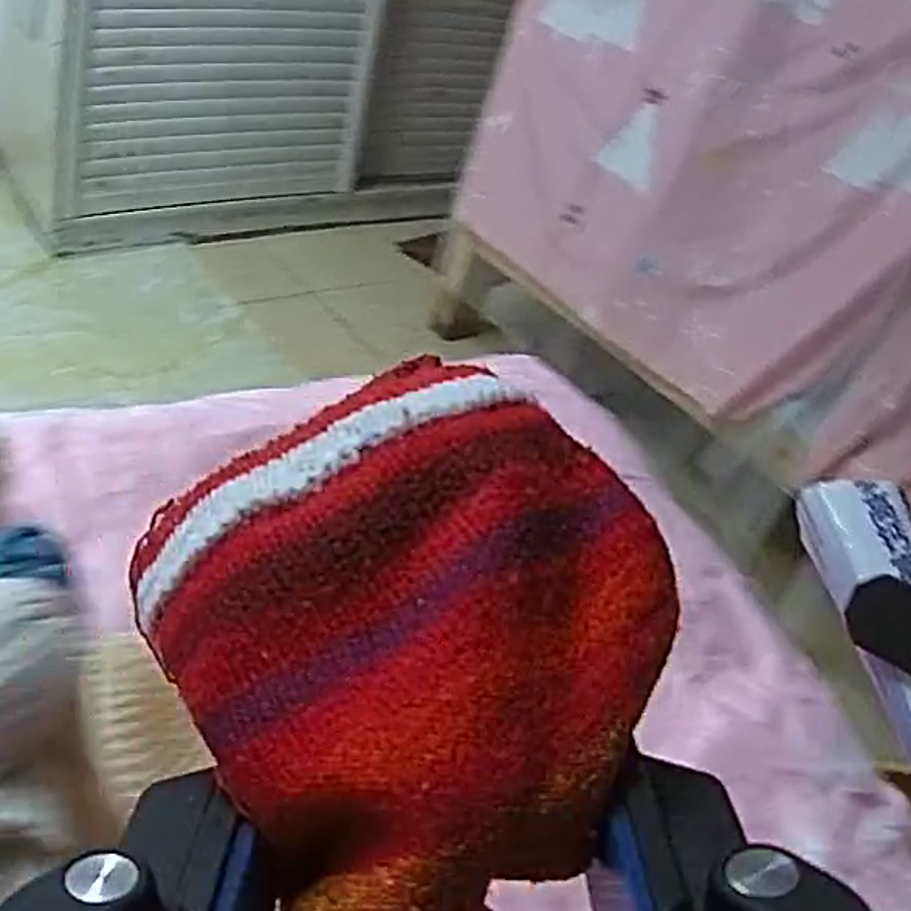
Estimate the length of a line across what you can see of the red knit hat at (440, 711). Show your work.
True span ~ 5.0 cm
Endpoints: (222, 780), (671, 639)
Apparent span = sqrt((671 - 222)**2 + (780 - 639)**2) = 471 px
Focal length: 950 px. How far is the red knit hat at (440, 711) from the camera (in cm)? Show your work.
Distance from the camera = focal length * true span / apparent span = 950 * 5.0 / 471 = 10.1 cm
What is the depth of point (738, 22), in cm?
136.3
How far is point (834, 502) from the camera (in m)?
0.227
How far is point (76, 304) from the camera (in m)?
1.840
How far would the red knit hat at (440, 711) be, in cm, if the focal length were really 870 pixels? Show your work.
Distance from the camera = focal length * true span / apparent span = 870 * 5.0 / 471 = 9.2 cm
